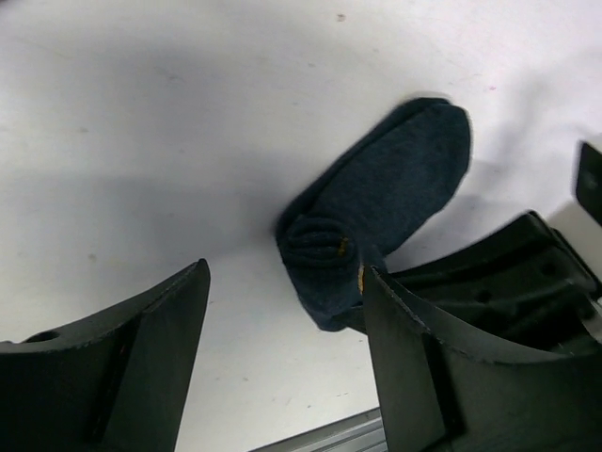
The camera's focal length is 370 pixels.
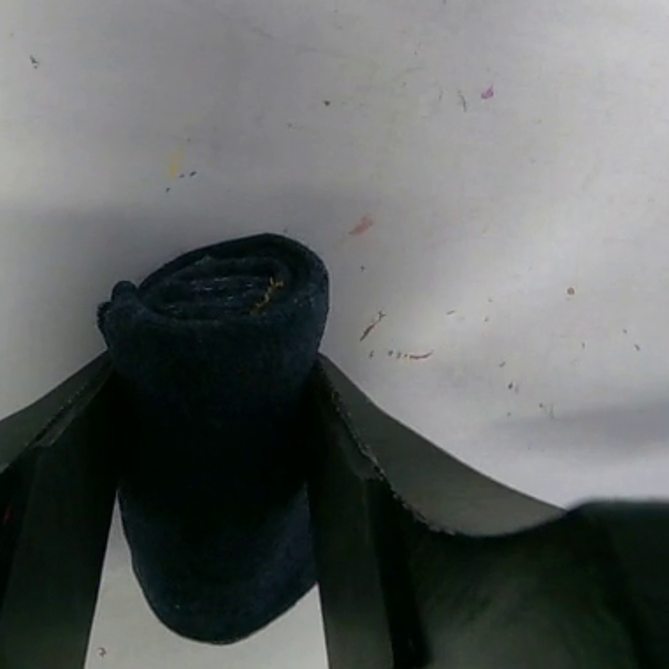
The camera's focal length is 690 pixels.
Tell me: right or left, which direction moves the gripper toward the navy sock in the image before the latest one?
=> right
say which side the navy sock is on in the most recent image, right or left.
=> left
